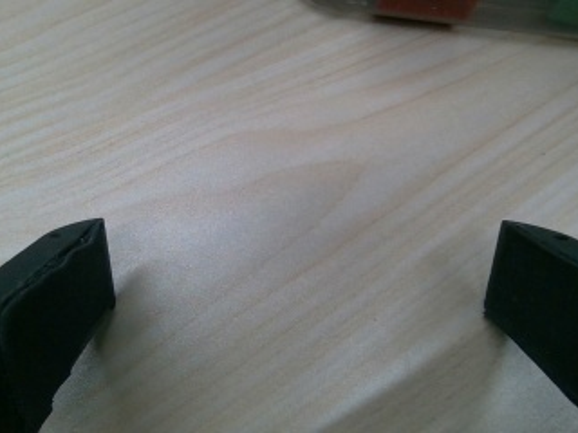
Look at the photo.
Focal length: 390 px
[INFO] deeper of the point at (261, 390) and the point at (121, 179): the point at (121, 179)
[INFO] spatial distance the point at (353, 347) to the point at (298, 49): 9.9 centimetres
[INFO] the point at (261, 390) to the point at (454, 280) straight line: 5.5 centimetres
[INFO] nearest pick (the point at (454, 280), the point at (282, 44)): the point at (454, 280)
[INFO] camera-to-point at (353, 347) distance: 9.3 centimetres
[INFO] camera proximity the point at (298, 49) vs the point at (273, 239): the point at (273, 239)
